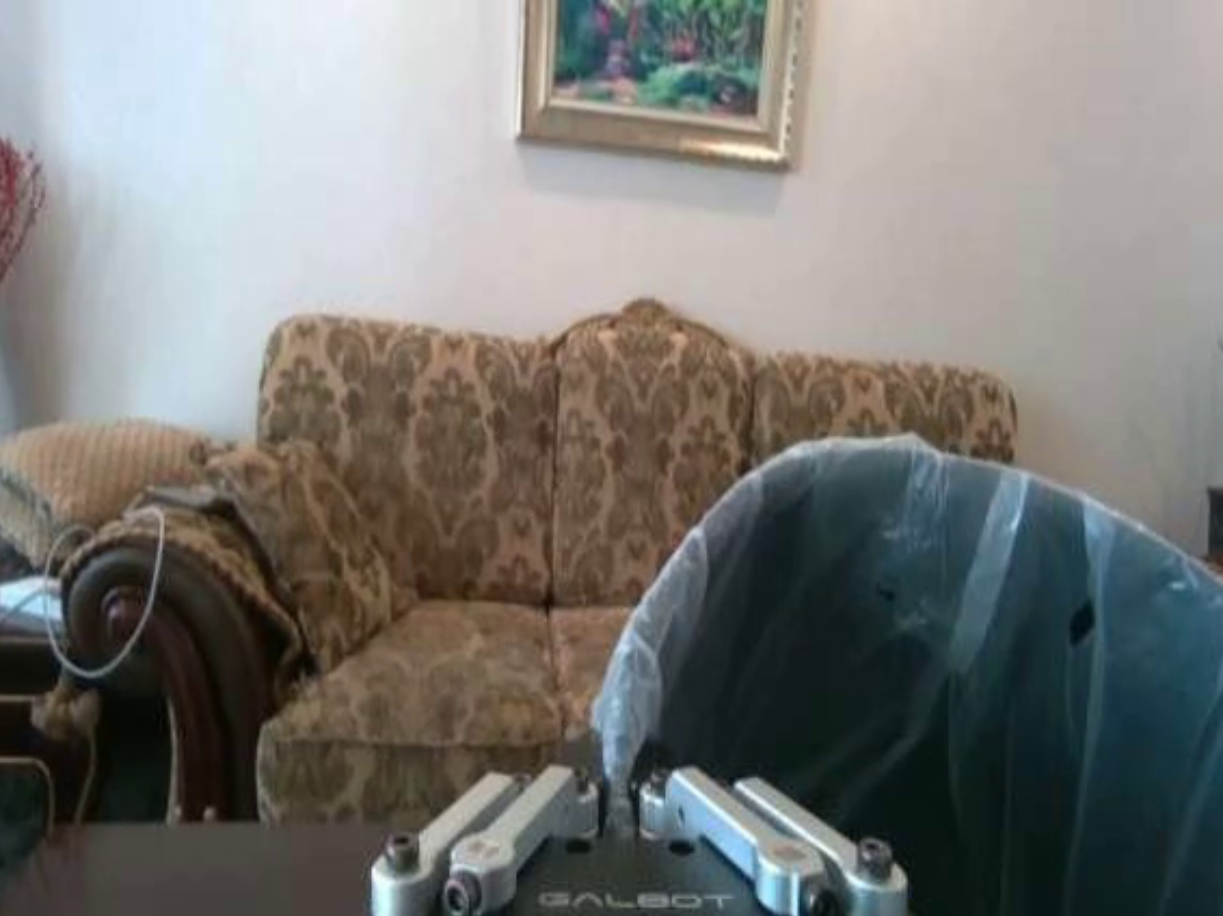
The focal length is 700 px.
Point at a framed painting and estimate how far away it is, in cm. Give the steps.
Position in the image: (677, 76)
Opposite edges: (521, 69), (797, 84)
Apparent size = √((797 - 521)² + (84 - 69)²) = 276 px
True size ≈ 80.5 cm
Distance = focal length × true size / apparent size = 700 × 80.5 / 276 = 204.2 cm
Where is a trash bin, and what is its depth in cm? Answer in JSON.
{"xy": [925, 638], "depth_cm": 25.6}
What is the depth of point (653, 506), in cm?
184.7
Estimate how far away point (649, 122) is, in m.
2.05
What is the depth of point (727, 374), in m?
1.90
